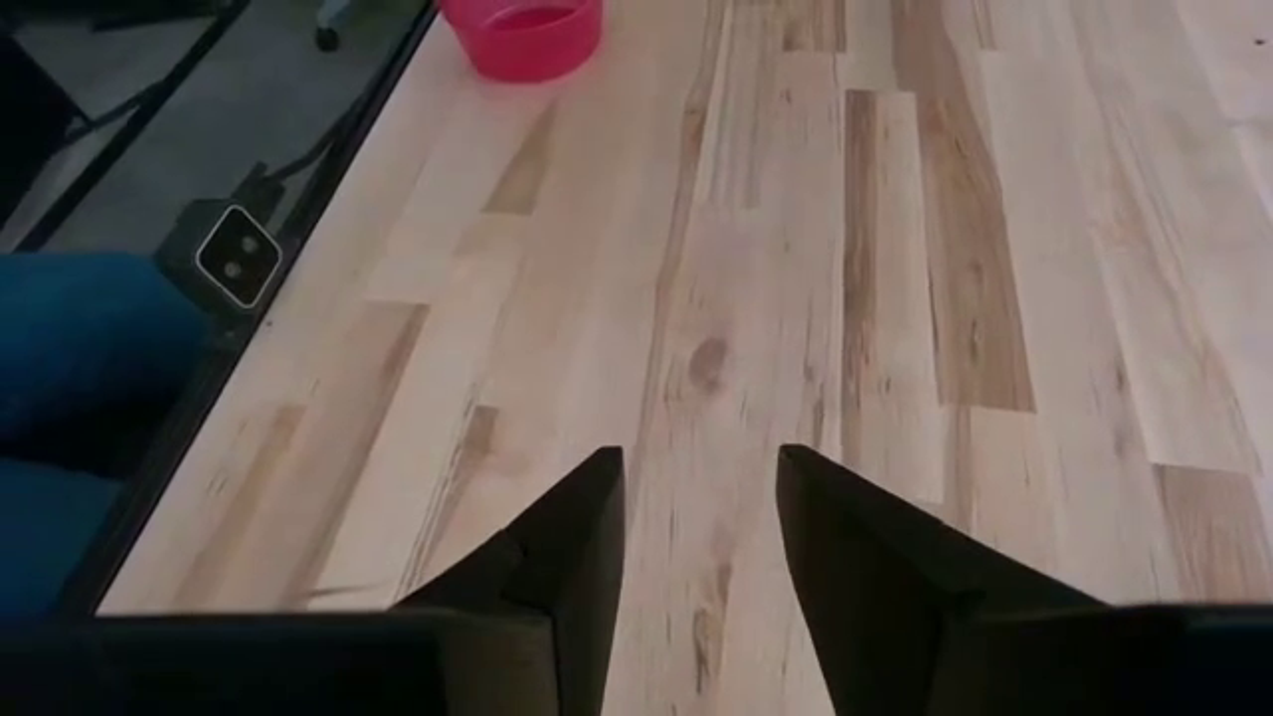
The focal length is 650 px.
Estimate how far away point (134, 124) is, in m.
1.974
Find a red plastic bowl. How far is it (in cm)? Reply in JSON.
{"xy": [528, 38], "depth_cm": 43.1}
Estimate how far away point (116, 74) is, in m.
2.128
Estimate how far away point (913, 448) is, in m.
0.295
